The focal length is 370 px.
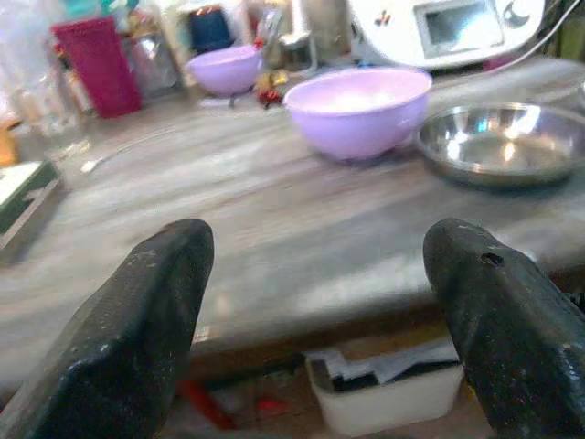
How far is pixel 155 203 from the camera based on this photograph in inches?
13.76

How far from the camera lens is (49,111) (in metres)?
0.49

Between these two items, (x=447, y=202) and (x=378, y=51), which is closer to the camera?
(x=447, y=202)

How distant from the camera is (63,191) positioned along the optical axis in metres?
0.41

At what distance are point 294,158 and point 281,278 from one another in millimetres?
180

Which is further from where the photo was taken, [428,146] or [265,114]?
[265,114]

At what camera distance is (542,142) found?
309 mm

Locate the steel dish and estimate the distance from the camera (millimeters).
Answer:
(502, 143), 323 millimeters

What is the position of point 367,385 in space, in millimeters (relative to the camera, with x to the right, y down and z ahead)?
(131, 305, 676)

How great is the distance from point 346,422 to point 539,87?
2.297ft

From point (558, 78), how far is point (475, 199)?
1.042 feet

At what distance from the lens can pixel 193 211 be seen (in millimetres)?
325

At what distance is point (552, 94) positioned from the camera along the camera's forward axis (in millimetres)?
419

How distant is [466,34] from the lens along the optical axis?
54.0cm

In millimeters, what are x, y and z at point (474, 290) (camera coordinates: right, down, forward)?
(37, 15, 76)

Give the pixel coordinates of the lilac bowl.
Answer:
(358, 108)

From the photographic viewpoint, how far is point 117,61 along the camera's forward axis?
628 mm

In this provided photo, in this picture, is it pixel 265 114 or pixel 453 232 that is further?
pixel 265 114

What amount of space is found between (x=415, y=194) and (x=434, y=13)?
1.314ft
